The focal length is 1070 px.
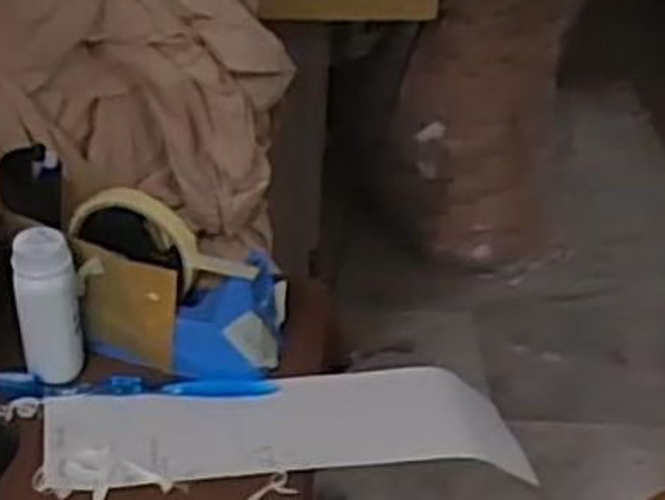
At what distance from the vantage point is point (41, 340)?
2.148 ft

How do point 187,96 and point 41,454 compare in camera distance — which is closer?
point 41,454

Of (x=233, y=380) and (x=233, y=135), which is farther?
(x=233, y=135)

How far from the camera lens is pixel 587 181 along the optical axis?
7.220ft

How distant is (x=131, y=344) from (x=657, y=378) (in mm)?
1380

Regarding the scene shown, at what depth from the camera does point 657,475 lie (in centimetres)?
171.0

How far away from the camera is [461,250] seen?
2.021 m

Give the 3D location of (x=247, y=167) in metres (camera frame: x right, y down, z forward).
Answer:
(-0.070, -0.067, 0.879)

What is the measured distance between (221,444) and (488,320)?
138.4 centimetres

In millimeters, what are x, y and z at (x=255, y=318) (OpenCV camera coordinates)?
(-48, 43, 670)

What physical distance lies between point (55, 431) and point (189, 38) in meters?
0.338

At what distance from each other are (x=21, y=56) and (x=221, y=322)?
0.768ft

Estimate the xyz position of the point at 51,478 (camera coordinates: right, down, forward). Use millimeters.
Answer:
(-165, 134, 610)

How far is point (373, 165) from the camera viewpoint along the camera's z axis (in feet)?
6.397

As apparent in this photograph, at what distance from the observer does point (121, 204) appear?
2.196 ft

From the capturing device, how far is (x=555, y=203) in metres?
2.126

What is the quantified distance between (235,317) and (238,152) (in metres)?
0.229

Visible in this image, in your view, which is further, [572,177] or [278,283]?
[572,177]

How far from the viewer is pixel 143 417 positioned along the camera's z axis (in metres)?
0.656

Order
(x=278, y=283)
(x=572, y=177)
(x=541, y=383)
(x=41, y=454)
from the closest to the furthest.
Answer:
(x=41, y=454)
(x=278, y=283)
(x=541, y=383)
(x=572, y=177)

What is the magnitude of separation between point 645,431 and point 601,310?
313 mm

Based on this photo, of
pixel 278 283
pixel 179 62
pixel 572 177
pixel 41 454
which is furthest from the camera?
pixel 572 177

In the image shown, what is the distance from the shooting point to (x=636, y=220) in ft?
7.247
